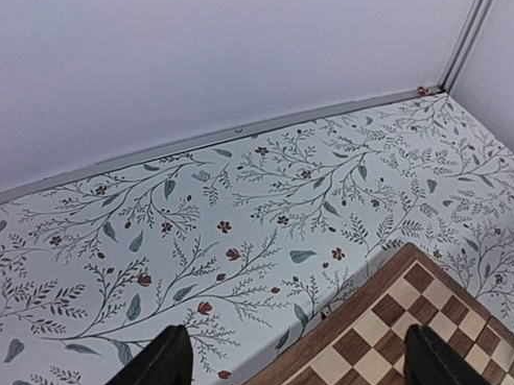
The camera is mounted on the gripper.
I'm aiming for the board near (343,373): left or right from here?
Right.
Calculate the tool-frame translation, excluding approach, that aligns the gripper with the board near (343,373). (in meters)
Right: 0.043 meters and down: 0.220 meters.
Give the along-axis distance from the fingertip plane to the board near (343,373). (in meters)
Approximately 0.122 meters.
